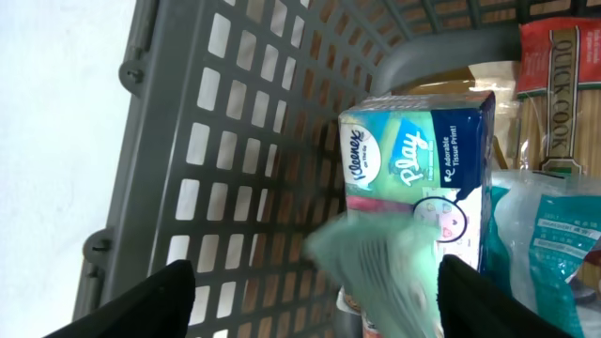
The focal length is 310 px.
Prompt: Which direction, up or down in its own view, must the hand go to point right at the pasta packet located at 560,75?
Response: up

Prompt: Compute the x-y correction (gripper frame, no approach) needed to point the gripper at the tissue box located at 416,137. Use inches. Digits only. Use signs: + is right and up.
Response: (2.3, 0.8)

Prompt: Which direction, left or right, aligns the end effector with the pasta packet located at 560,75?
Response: right

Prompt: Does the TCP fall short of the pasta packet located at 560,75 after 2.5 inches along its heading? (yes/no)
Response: Yes.

